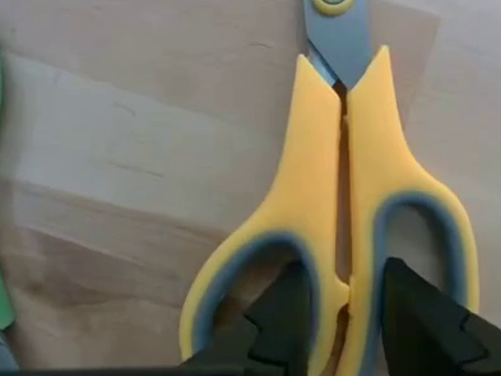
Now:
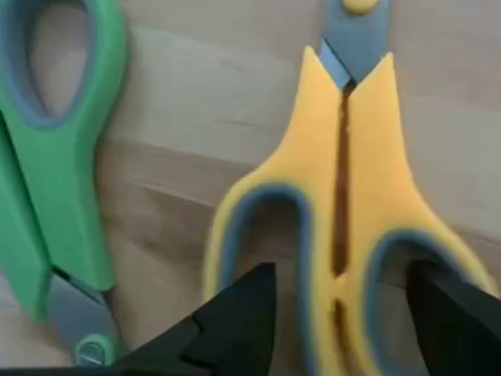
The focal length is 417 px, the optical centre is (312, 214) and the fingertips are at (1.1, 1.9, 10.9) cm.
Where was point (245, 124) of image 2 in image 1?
[137, 169]
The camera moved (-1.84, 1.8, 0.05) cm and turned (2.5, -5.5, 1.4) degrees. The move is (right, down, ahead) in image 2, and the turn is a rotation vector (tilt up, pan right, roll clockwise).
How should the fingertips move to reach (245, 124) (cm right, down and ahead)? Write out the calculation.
In image 1: (137, 169)
Lens distortion: small
Without the rotation = (137, 169) rotated by (-2.5, 5.5, -1.4) degrees = (182, 192)
Disparity in y = 192 - 124 = 68 px
Pixels from centre = 192 - 214 = -22 px
Depth = (focal length * move down - pixels from centre * move ahead) / disparity = (417 * 1.8 - (-22) * 0.05) / 68 = (750.6 - (-1.1)) / 68 = 751.7 / 68 = 11.1 cm
Right of the camera = (x - centre x) * depth / focal length = (245 - 312) * 11.1 / 417 = -1.8 cm
Down from the camera = (y - centre y) * depth / focal length = (124 - 214) * 11.1 / 417 = -2.4 cm
Offset = (right, down, depth) - fingertips = (-1.8, -2.4, 11.1) - (1.1, 1.9, 10.9) = (-2.9, -4.3, 0.2) cm
Is that point where the fingertips would close? no
